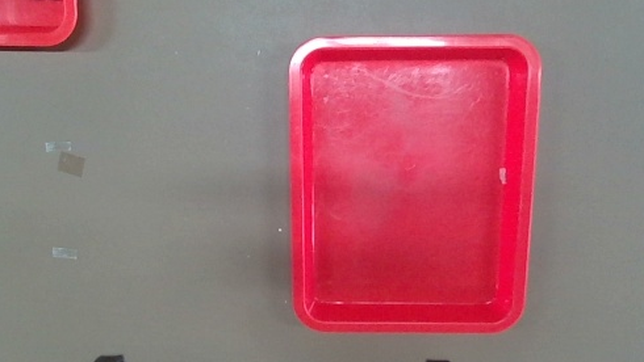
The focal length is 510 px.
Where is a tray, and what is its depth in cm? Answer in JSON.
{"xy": [413, 130], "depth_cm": 57.0}
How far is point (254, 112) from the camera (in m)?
0.576
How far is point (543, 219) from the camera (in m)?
0.582
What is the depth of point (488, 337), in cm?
61.2
